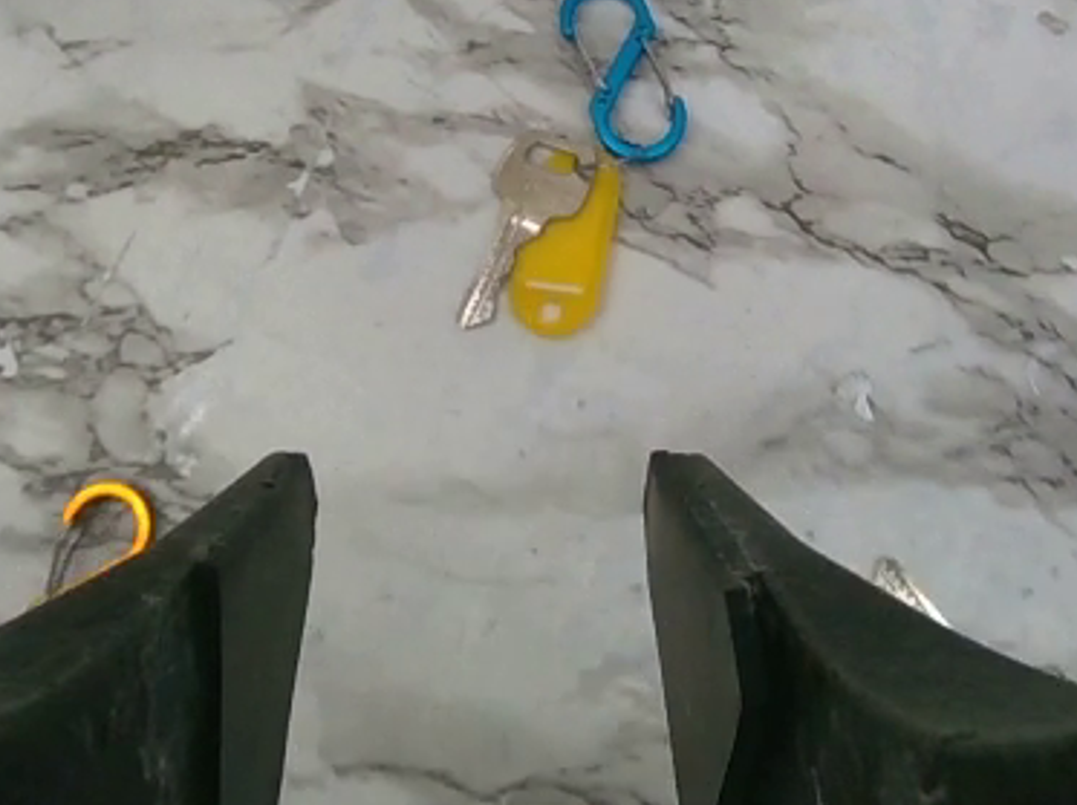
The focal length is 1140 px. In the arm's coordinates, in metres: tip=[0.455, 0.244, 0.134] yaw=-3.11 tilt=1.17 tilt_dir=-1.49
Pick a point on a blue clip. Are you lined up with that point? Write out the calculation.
Blue clip: at (636, 47)
Spot straight below the gripper: (547, 559)
Gap right in the image ≈ 0.025 m
Gap up in the image ≈ 0.125 m
Image right, in the arm's axes = (cos(yaw), sin(yaw)) = (cos(-3.11), sin(-3.11)) = (-1.000, -0.032)
Image up, in the arm's axes = (-sin(yaw), cos(yaw)) = (0.032, -1.000)
Move = gap right * image right + gap up * image up = 0.025 * (-1.000, -0.032) + 0.125 * (0.032, -1.000) = (-0.021, -0.126) m
Goal = tip + move = (0.455, 0.244) + (-0.021, -0.126) = (0.434, 0.118) m
Length of the move = sqrt((-0.021)^2 + (-0.126)^2) = 0.128 m
Lined up (within 0.02 m)? 0.128 >= 0.02, so no
